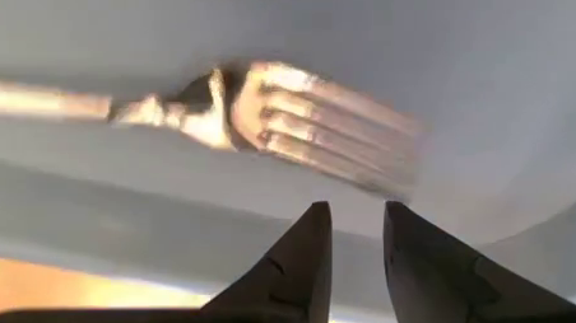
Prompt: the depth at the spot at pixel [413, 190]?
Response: approximately 12.9 cm

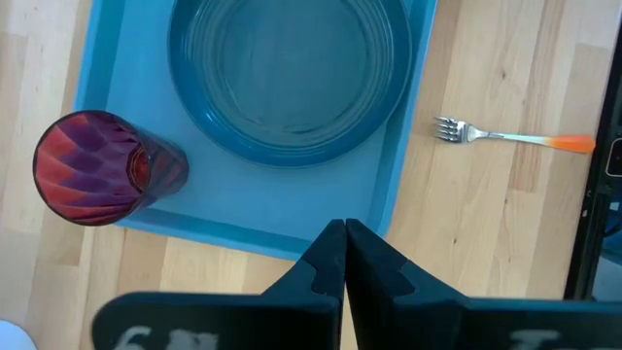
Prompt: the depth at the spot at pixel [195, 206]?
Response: approximately 35.5 cm

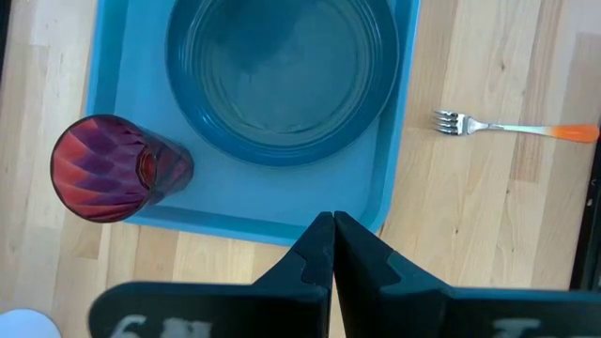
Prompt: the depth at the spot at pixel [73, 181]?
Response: approximately 25.7 cm

